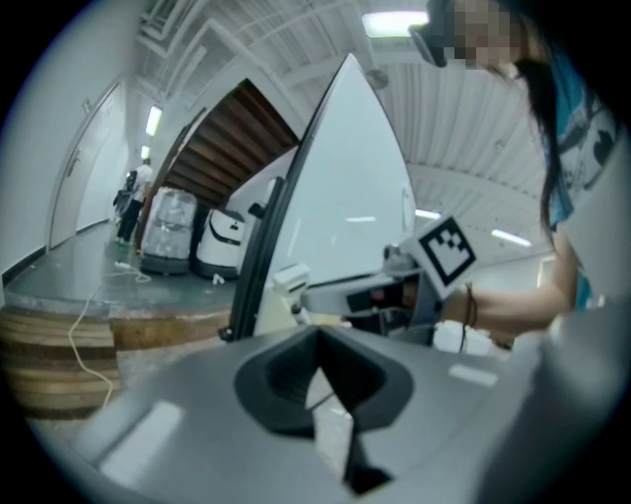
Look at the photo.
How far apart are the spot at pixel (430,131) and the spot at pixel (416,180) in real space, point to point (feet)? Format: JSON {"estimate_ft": 3.5}
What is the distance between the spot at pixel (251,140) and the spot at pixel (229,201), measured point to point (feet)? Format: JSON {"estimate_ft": 4.2}
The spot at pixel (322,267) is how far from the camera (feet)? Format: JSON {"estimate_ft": 1.1}
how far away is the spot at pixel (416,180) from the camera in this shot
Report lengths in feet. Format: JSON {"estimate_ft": 7.3}
